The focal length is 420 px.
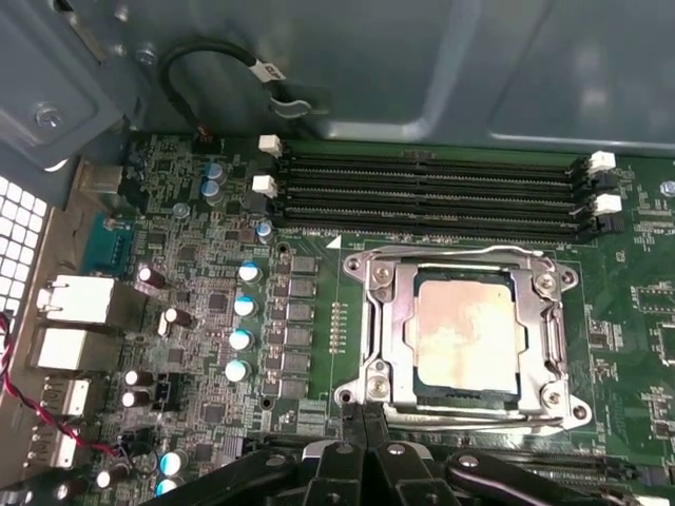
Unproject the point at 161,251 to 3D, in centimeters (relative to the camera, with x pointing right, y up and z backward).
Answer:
(-7.9, 0.3, -18.9)

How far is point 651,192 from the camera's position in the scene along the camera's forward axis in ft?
0.64

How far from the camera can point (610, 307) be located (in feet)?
0.59

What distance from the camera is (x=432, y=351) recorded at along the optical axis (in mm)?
167

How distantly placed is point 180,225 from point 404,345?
114mm

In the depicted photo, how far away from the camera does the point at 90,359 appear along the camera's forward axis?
156mm

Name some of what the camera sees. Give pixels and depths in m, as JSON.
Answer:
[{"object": "metal bracket", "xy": [380, 317], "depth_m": 0.174}, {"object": "green board", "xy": [201, 254], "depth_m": 0.189}, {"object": "cpu", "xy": [466, 333], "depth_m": 0.169}, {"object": "small capacitors", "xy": [245, 306], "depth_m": 0.172}]

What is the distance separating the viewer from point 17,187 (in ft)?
0.47

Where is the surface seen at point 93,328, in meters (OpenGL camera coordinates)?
(-0.092, -0.027, -0.158)

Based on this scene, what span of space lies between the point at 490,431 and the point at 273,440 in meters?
0.09

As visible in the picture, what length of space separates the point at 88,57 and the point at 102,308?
8.6 centimetres

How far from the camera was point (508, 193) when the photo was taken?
0.19 meters

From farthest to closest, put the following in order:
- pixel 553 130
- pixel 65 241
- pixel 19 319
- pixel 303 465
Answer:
pixel 553 130, pixel 65 241, pixel 19 319, pixel 303 465

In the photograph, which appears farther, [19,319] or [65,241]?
[65,241]

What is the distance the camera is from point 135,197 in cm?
18.7

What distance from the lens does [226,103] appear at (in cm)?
18.4

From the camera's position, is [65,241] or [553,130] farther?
[553,130]

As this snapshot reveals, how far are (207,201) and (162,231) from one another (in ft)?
0.08
